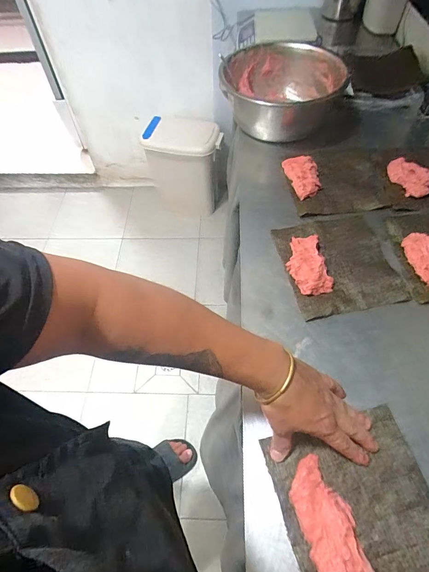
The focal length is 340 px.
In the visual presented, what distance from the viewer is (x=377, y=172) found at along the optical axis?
2.423ft

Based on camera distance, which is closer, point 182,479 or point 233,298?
point 233,298

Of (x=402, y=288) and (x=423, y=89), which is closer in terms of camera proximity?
(x=402, y=288)

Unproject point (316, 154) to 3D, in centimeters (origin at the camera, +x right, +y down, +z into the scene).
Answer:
(23.0, -29.7, 77.4)

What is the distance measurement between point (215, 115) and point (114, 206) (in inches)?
27.62

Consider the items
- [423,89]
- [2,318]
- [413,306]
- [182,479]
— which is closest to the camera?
[2,318]

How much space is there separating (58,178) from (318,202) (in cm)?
161.7

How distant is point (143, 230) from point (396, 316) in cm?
141.3

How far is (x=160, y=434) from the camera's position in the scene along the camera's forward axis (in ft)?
4.137

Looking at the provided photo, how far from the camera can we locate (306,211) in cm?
69.1

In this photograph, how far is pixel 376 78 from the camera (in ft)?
2.941

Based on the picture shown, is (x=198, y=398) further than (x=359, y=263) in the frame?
Yes

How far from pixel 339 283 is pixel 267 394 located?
28.9cm

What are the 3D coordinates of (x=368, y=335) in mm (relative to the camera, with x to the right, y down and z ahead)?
(242, 77, 540)

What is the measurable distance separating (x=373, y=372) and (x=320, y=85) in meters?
0.732

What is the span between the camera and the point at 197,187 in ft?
6.126

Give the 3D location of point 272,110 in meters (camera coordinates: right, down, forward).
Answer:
(0.127, -0.385, 0.754)

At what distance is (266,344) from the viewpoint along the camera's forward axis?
0.390 m

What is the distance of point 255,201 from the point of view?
79.5 cm

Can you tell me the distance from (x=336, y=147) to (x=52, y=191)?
161.5cm

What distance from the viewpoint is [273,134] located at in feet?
2.636

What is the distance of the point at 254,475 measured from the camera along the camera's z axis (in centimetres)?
43.6

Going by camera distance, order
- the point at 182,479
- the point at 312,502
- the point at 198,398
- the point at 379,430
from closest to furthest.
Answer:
the point at 312,502
the point at 379,430
the point at 182,479
the point at 198,398
